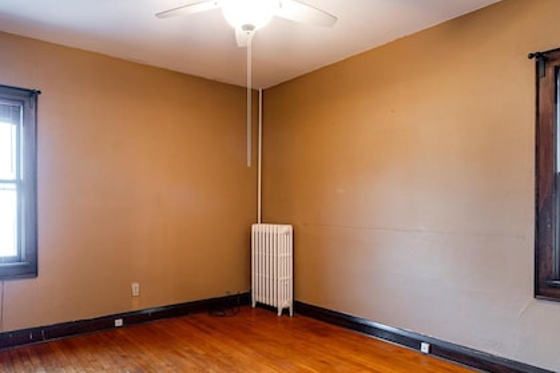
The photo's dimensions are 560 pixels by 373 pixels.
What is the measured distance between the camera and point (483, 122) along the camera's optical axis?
3206mm

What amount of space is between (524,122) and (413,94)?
93 centimetres

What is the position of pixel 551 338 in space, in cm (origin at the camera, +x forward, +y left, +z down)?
(279, -181, 103)

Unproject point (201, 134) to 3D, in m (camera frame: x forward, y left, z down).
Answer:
(4.63, 0.94, -0.60)

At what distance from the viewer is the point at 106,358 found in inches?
120

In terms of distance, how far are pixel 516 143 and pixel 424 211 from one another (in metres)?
0.86

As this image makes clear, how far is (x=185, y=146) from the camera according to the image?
448 cm

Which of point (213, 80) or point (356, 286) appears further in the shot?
point (213, 80)

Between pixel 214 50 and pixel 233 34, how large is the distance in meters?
0.39

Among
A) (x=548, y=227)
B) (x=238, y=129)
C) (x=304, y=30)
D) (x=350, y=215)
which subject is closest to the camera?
(x=548, y=227)

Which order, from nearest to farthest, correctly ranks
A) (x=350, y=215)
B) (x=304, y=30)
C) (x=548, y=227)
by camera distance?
(x=548, y=227)
(x=304, y=30)
(x=350, y=215)

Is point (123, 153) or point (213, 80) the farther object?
point (213, 80)

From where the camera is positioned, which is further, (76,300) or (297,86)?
(297,86)

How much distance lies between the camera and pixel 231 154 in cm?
493

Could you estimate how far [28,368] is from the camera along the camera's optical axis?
2.81 metres

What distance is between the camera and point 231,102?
4960mm

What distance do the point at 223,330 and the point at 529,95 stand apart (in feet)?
10.5

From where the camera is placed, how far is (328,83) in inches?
173

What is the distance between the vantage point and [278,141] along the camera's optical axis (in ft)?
16.3

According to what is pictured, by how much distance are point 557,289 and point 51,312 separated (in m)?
4.03

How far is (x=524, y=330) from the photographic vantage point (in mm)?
2905

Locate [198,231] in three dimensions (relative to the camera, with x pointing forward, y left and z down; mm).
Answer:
(4542, 963, 536)

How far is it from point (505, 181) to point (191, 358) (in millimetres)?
2763
